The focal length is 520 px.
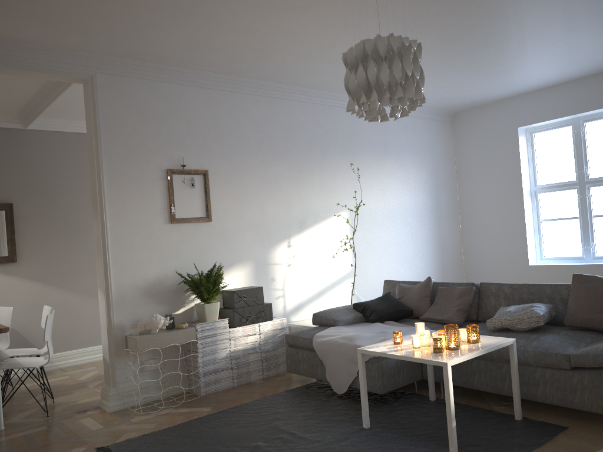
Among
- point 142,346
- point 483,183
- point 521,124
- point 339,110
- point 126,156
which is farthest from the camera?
point 483,183

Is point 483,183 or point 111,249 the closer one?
point 111,249

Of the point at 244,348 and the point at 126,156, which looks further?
the point at 244,348

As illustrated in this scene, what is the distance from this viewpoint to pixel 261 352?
470 centimetres

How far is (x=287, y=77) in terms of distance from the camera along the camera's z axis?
5.02 m

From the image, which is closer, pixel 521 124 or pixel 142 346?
pixel 142 346

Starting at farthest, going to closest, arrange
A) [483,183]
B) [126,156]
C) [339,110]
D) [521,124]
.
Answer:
[483,183] > [521,124] > [339,110] > [126,156]

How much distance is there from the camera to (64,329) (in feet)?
19.3

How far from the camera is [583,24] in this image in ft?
13.9

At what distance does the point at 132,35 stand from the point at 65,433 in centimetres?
286

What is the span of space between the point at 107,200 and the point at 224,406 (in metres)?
1.85

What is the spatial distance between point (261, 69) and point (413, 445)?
3378mm

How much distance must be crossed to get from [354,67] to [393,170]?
13.7ft

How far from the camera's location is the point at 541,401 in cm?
324

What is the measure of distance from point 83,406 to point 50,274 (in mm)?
2115

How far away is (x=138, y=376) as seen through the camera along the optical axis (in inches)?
153

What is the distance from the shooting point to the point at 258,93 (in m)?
5.13

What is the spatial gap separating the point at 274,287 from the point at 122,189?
1.73 metres

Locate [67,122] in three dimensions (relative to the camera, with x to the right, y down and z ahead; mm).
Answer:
(-2667, -1279, 5950)

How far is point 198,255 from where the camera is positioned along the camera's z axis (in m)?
4.63

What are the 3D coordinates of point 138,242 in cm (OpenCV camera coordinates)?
(-134, 7, 429)

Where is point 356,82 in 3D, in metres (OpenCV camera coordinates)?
(0.24, -0.65, 2.24)

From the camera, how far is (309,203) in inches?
216
